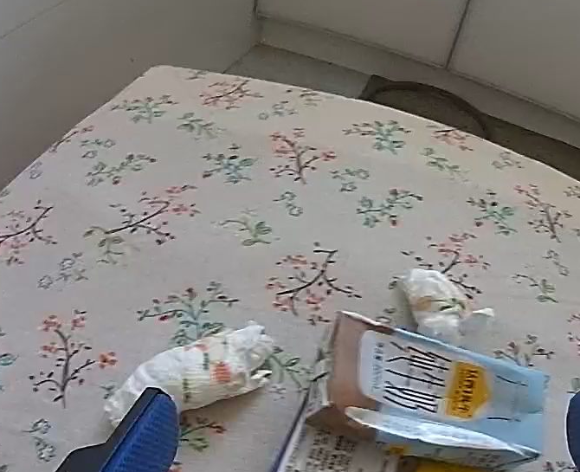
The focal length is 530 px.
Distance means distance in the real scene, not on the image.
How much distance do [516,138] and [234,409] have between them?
2.825ft

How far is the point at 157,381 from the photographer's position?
0.803 feet

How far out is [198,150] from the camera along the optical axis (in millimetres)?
402

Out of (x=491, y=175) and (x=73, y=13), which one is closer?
(x=491, y=175)

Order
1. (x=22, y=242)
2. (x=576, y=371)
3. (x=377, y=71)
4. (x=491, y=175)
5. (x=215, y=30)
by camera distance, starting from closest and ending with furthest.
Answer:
(x=576, y=371) < (x=22, y=242) < (x=491, y=175) < (x=215, y=30) < (x=377, y=71)

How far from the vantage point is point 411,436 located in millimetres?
228

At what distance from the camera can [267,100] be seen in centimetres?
45.0

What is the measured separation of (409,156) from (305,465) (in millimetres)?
262

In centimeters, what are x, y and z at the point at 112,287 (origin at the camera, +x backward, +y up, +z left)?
(-31.2, -3.0, 10.8)

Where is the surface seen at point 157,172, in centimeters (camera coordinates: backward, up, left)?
(-38.5, 4.6, 9.9)

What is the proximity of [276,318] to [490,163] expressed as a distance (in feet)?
0.778

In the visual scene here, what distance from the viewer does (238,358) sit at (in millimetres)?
260

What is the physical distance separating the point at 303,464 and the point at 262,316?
97 millimetres

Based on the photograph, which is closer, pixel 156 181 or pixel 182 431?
pixel 182 431

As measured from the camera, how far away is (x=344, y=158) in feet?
1.317

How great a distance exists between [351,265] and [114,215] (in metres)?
0.162

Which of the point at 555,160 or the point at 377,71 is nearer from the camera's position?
the point at 555,160

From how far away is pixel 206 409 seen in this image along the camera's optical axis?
0.267 m

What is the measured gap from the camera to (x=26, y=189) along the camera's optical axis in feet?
1.181

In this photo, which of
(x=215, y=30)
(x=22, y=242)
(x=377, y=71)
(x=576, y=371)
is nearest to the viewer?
(x=576, y=371)

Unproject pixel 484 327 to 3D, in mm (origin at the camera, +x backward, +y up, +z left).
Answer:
(-314, -57, -120)

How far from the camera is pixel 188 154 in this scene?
1.309ft

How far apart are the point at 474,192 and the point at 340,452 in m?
0.237
